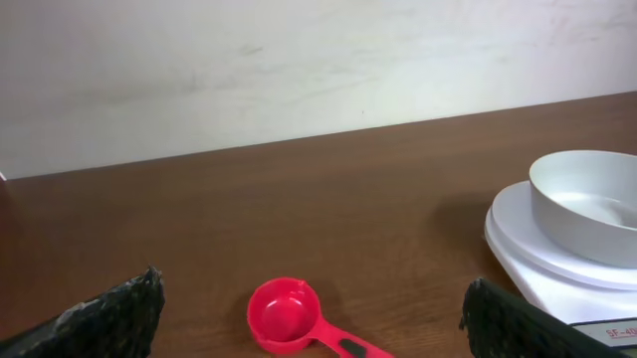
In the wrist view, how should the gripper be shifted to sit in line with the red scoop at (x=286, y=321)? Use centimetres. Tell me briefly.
2.7 centimetres to the left and 15.5 centimetres down.
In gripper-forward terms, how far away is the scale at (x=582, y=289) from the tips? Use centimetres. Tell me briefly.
Something like 11.5 centimetres.
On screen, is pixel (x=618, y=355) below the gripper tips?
Yes.
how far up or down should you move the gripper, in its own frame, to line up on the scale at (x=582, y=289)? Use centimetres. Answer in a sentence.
It's 11.4 centimetres down.
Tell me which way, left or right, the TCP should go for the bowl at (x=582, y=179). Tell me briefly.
Right, that's it.
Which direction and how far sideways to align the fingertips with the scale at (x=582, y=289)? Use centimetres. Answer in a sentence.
My estimate is 20.5 centimetres to the right.
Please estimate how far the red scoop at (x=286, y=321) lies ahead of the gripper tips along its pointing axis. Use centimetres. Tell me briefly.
The red scoop at (x=286, y=321): 12.1 centimetres.
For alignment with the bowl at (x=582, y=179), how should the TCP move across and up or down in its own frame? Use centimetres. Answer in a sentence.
Move the gripper 25.7 centimetres to the right and 6.5 centimetres down.
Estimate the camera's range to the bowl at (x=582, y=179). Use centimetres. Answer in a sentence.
It's 31.2 centimetres away.
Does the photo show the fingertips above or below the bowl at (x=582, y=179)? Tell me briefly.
In the photo, the fingertips are below the bowl at (x=582, y=179).
